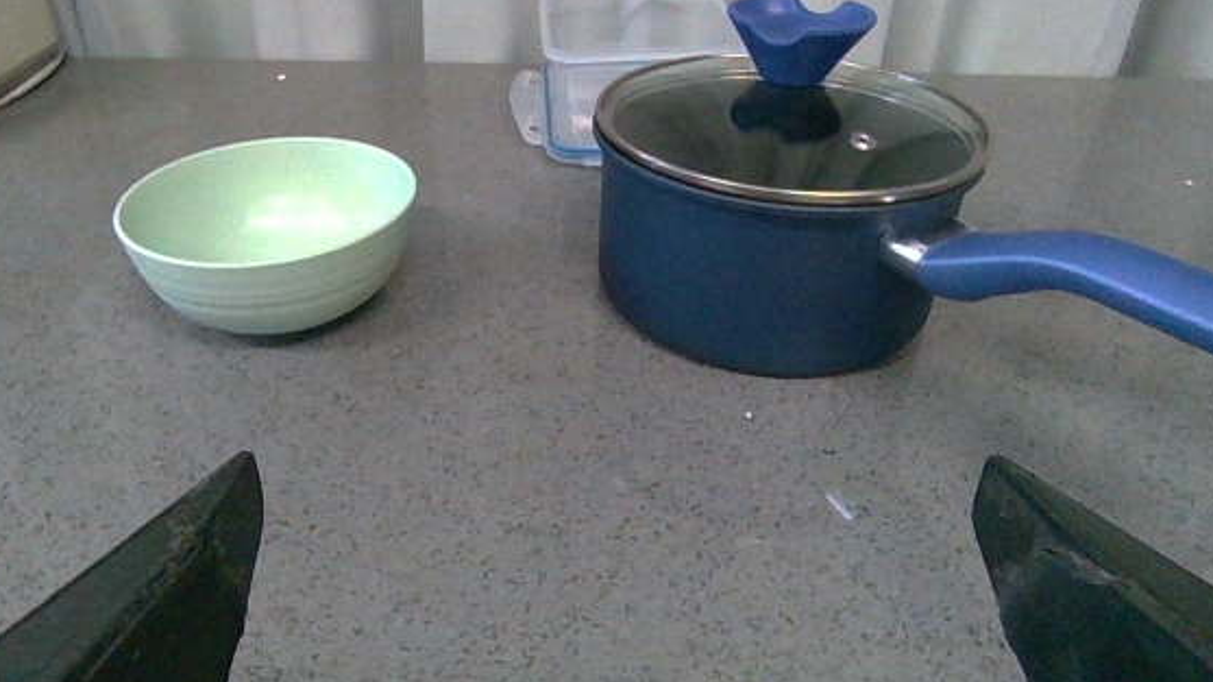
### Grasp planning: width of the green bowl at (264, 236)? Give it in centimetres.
12.1

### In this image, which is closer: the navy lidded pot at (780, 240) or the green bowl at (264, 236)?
navy lidded pot

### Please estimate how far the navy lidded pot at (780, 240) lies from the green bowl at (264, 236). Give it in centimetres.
26.0

